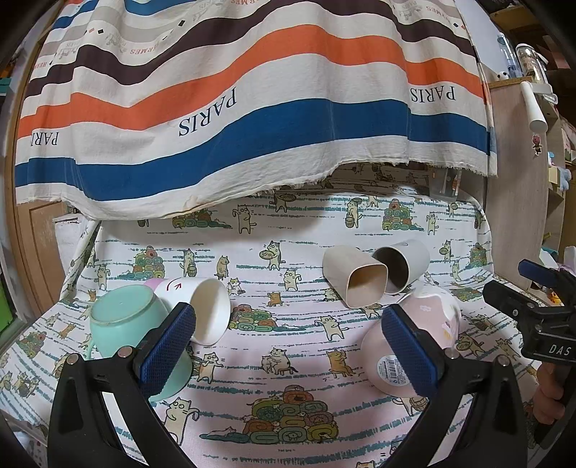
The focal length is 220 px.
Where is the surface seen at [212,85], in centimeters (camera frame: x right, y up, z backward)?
(-12.8, 26.7, -29.6)

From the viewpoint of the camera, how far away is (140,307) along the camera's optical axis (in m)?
0.148

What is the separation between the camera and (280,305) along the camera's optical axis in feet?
1.061

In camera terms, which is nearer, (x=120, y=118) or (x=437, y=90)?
(x=120, y=118)

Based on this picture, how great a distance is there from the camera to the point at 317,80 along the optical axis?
0.814 ft

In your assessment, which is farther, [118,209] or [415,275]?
[415,275]

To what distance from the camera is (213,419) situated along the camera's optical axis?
13.6 cm

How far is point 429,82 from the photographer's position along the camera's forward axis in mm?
324

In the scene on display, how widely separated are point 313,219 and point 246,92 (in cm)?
23.9

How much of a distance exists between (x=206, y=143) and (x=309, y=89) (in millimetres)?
170

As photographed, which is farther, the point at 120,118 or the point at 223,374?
the point at 120,118

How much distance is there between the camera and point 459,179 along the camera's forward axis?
382 mm

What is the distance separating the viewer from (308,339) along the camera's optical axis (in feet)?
0.813

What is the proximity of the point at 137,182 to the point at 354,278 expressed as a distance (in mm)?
401

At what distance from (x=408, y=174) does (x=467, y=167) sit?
0.221m

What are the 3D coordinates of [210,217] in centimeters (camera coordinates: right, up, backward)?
(-13.6, 4.1, -37.8)

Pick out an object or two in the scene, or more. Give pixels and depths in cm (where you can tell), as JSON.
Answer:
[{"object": "striped cloth", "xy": [252, 108], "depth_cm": 25.2}, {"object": "cat-print tablecloth", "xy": [288, 346], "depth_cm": 23.8}, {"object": "grey cup", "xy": [403, 266]}, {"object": "beige square cup", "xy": [355, 275]}, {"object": "mint cup", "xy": [119, 320], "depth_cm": 12.7}, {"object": "pink mug", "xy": [427, 316], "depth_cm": 15.0}]

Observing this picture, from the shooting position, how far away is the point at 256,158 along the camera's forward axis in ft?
0.871
